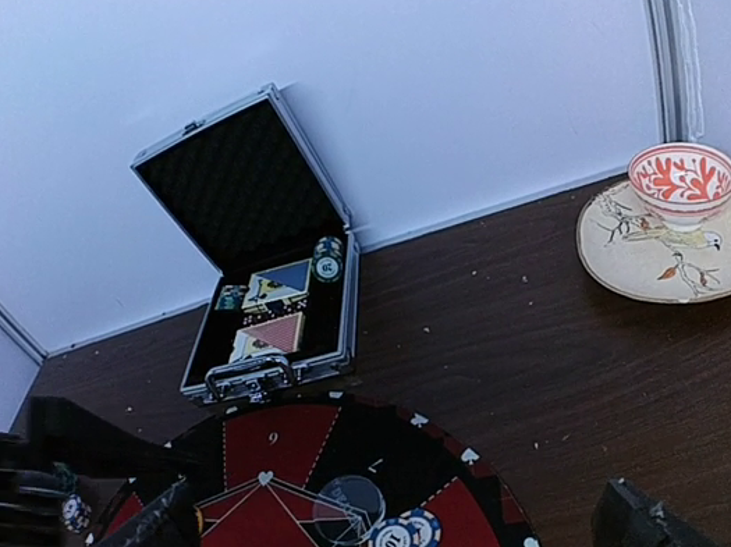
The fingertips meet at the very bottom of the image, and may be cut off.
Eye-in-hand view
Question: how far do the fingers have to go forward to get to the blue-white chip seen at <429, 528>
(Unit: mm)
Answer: approx. 146 mm

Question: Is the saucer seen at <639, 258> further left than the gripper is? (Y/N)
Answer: N

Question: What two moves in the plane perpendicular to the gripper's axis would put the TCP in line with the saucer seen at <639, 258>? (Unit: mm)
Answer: 237 mm right, 73 mm down

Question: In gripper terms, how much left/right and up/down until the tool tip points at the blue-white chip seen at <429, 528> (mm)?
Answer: 24 mm right, 213 mm down

